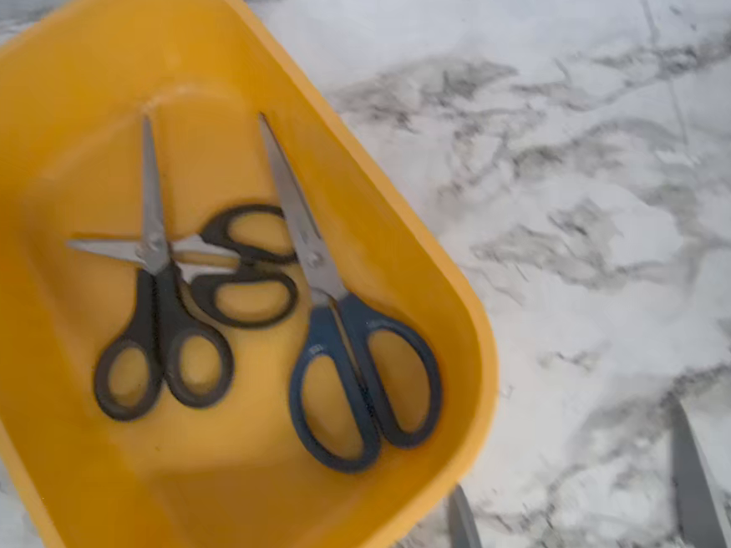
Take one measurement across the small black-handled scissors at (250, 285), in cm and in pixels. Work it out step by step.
Actual span ≈ 6.0 cm
Edges: (217, 214), (269, 326)
Apparent span = √((269 − 217)² + (326 − 214)²) = 123 px
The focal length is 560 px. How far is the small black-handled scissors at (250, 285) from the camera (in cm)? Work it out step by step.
Distance = focal length × actual span ÷ apparent span = 560 × 6.0 ÷ 123 = 27.3 cm
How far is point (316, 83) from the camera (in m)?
0.30
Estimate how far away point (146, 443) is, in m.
0.26
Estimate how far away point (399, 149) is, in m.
0.29
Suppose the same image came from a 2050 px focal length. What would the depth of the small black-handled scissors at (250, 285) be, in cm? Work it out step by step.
Distance = focal length × actual span ÷ apparent span = 2050 × 6.0 ÷ 123 = 100.0 cm
